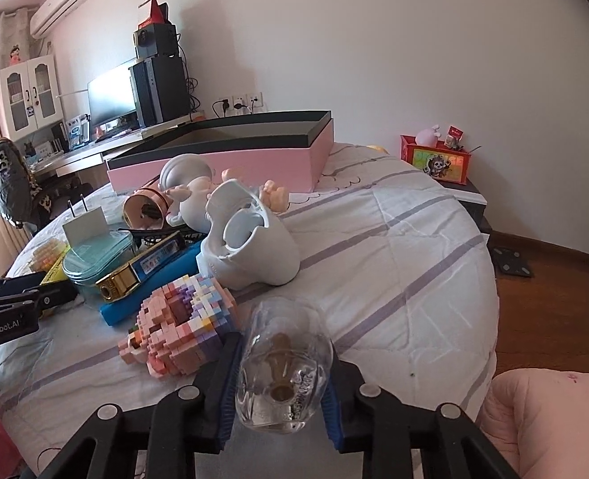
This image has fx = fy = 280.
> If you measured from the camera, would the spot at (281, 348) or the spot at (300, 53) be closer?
spot at (281, 348)
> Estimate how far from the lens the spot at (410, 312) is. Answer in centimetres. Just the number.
13.3
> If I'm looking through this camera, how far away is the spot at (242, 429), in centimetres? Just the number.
8.6
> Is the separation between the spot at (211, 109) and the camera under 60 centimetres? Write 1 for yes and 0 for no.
0
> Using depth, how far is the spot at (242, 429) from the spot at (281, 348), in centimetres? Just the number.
3.8
